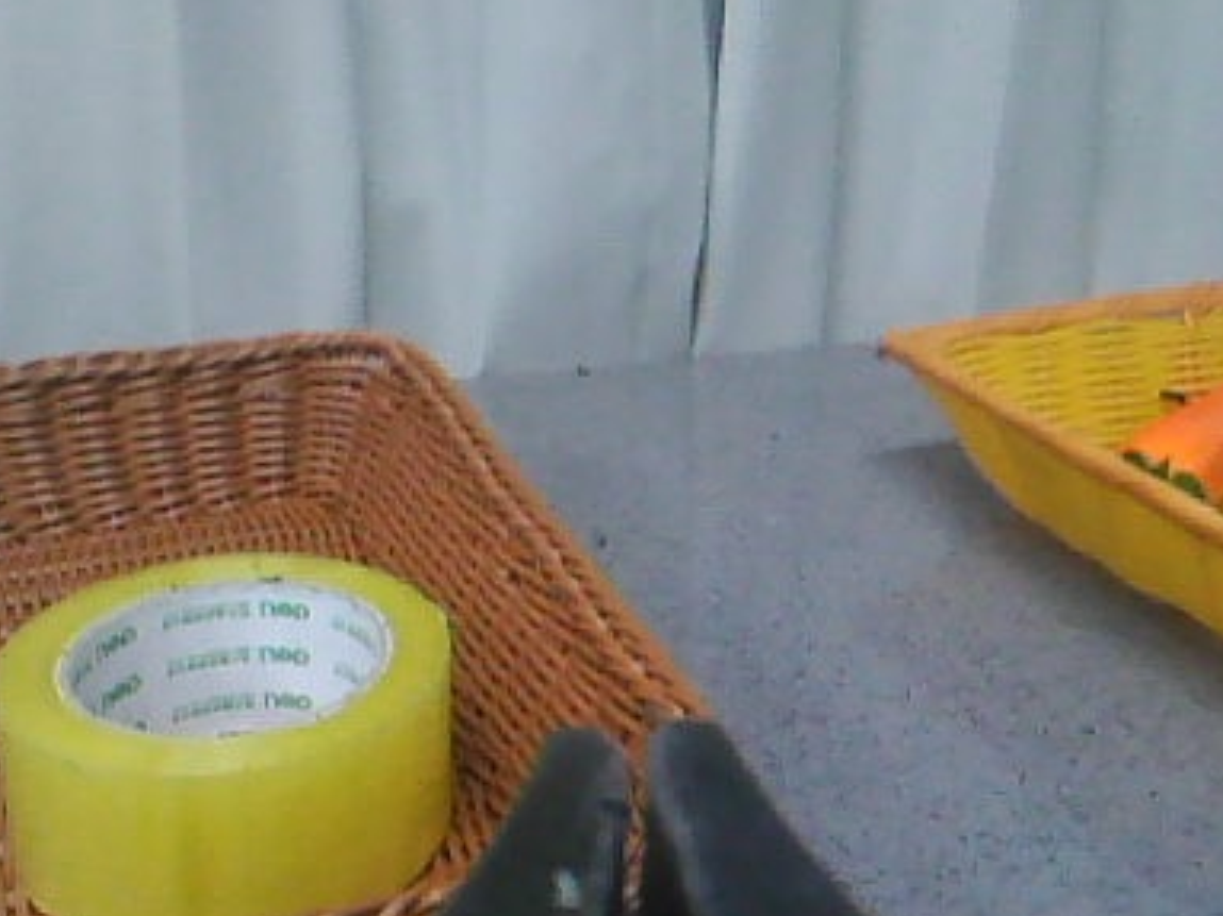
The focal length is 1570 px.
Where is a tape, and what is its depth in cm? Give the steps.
Position in the image: (308, 793)
Edge pixels: (5, 780), (449, 708)
Size in pixels = √((449 - 5)² + (780 - 708)²) = 450 px
True size ≈ 10.2 cm
Distance from the camera = focal length · true size / size in pixels = 1570 · 10.2 / 450 = 35.6 cm
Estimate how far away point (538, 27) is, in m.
0.680
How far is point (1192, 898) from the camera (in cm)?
42.3
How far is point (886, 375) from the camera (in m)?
0.778
